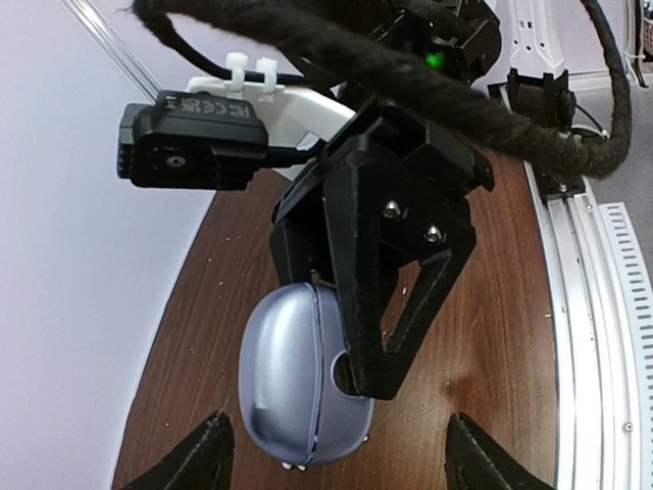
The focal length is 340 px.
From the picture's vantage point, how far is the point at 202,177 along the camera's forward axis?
123 millimetres

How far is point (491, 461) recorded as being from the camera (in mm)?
63

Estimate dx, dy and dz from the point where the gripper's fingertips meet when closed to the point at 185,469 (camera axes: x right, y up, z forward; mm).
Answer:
(-35, 5, -31)

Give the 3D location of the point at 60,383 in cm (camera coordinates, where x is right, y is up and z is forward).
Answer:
(-50.4, -23.4, 46.1)

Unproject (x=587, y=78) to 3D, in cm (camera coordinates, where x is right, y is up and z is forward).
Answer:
(49.1, 34.6, 48.5)

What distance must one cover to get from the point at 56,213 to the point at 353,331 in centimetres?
67.5

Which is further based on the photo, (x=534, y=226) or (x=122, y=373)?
(x=122, y=373)

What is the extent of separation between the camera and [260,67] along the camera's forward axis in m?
0.116

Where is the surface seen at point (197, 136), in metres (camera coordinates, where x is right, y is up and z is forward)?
(-0.045, 0.039, 0.102)

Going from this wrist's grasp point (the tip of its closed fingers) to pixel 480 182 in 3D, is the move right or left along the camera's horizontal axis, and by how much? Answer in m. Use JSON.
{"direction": "right", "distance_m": 0.060}

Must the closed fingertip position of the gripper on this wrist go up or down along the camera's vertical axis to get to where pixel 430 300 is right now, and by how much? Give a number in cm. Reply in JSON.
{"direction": "up", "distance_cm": 3.6}

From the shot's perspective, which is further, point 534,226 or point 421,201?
point 534,226

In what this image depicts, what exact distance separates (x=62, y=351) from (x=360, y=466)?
553 millimetres

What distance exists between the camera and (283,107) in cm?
13.0

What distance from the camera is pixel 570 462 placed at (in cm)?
23.5

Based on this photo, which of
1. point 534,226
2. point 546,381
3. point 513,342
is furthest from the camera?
point 534,226

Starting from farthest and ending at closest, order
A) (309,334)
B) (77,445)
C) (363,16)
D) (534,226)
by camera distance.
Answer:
(77,445)
(534,226)
(363,16)
(309,334)

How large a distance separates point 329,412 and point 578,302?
349 millimetres

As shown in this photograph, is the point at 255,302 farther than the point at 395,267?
Yes

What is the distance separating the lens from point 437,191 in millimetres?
130

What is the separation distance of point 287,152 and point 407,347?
0.295 feet

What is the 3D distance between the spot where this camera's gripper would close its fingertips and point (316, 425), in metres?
0.008

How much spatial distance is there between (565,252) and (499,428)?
221mm

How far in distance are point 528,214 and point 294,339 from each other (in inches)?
16.36

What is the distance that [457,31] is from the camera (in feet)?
0.552

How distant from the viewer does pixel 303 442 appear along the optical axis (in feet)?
0.314

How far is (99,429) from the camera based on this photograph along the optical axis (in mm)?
503
